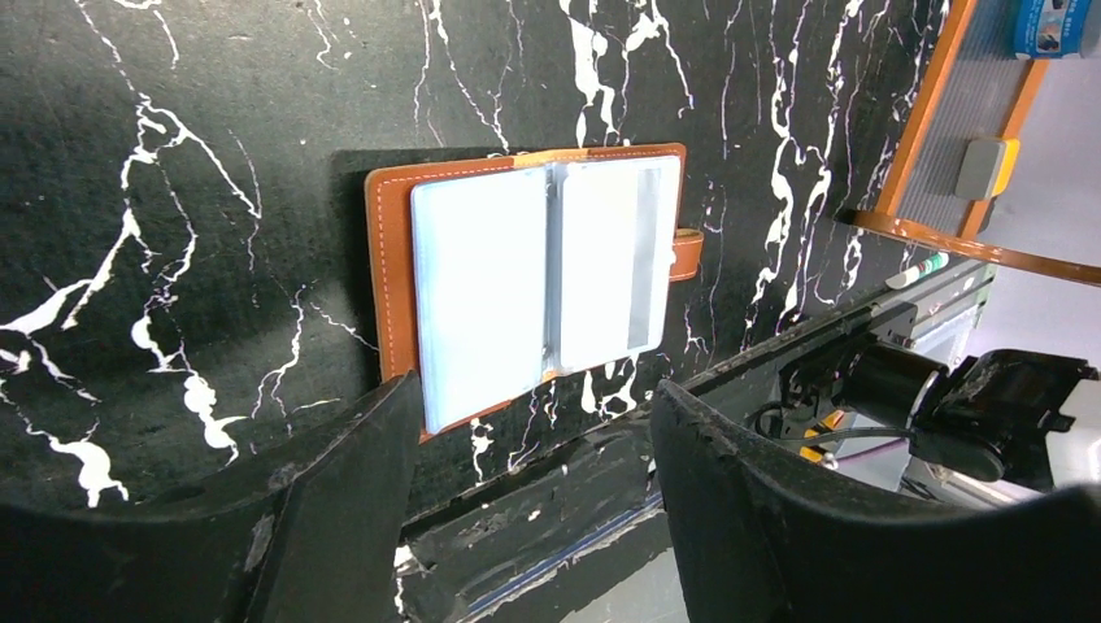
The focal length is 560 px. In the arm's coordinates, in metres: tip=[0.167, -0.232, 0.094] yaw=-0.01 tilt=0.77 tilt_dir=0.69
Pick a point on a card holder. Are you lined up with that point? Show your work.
Card holder: pixel (548, 214)
Going straight down, the gripper lands at: (429, 312)
Offset right in the image: about 0.060 m
Offset up in the image: about 0.024 m
Image right, in the arm's axes = (cos(yaw), sin(yaw)) = (cos(-0.01), sin(-0.01)) = (1.000, -0.010)
Image up, in the arm's axes = (-sin(yaw), cos(yaw)) = (0.010, 1.000)
Move = offset right * image right + offset up * image up = 0.060 * (1.000, -0.010) + 0.024 * (0.010, 1.000) = (0.060, 0.023) m
Target = tip + move = (0.167, -0.232) + (0.060, 0.023) = (0.227, -0.209) m
Length of the move = sqrt(0.060^2 + 0.023^2) = 0.064 m
Lined up (within 0.02 m)? 0.064 >= 0.02, so no
